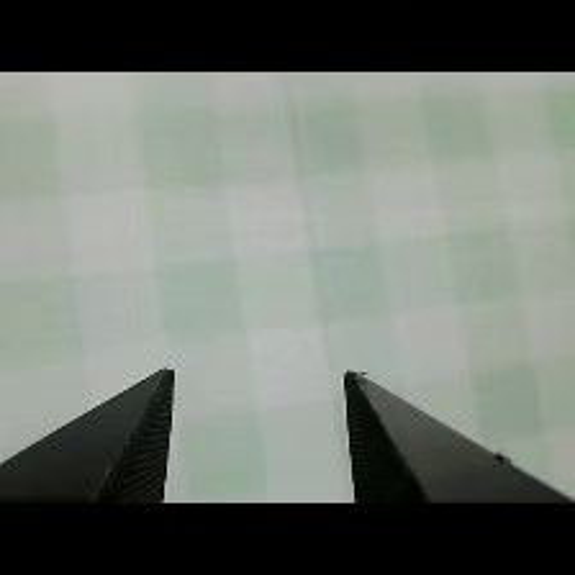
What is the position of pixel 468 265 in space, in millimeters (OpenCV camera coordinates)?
(109, -17, 335)

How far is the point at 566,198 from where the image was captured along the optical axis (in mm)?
353

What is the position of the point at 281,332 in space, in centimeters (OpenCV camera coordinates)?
(0.7, 1.7, 30.9)

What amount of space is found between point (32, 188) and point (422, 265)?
201mm

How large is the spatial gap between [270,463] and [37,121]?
0.199m

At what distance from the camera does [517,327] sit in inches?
13.28

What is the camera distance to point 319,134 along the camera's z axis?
326 millimetres

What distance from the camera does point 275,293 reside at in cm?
31.1

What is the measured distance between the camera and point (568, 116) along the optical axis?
359 millimetres

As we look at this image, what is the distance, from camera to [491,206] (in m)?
0.342

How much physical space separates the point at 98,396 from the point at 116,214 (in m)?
0.088

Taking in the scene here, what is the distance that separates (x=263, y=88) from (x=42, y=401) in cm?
19.1

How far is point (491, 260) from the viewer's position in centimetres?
33.8

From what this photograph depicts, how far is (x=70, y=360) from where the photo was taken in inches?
11.28

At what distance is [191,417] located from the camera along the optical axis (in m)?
0.295

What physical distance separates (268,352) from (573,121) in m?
0.227

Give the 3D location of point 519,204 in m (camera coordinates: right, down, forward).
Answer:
(0.141, -0.053, 0.346)

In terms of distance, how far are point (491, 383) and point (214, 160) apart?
188 mm
